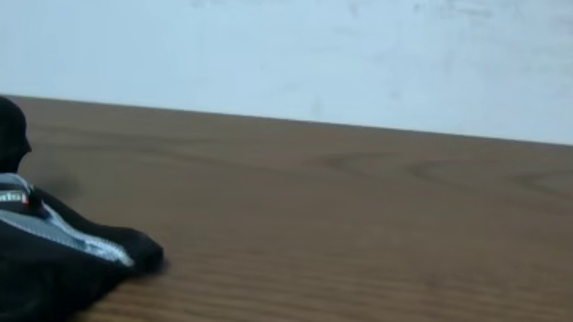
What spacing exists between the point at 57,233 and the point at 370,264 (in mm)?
211

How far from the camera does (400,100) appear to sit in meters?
0.60

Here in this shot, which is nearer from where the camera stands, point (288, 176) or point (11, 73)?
point (288, 176)

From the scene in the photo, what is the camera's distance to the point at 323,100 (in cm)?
61.3

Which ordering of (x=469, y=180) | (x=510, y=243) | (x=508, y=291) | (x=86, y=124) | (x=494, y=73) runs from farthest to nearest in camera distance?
(x=86, y=124) → (x=494, y=73) → (x=469, y=180) → (x=510, y=243) → (x=508, y=291)

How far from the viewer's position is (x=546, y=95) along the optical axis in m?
0.56

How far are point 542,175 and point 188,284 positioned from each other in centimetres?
37.5

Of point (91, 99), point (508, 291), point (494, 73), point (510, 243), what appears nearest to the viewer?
point (508, 291)

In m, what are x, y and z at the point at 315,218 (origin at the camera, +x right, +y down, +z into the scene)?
(0.025, 0.049, 0.441)

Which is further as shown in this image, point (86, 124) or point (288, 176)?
point (86, 124)

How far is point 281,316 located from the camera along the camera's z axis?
0.34 m

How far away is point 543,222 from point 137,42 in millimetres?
477

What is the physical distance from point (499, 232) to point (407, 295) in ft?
0.41

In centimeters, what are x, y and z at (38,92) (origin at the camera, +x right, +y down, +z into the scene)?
(-29.2, -7.9, 67.6)

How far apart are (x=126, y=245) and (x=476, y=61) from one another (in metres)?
0.41

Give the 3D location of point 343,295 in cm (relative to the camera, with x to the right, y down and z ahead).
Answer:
(4.0, 9.4, 35.3)

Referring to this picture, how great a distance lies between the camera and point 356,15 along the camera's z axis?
0.56m

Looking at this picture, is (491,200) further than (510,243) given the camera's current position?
Yes

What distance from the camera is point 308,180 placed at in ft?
1.64

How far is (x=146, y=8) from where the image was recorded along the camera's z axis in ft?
1.98

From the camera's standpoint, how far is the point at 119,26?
619mm

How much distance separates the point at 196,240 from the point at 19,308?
0.14 meters

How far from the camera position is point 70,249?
0.33m
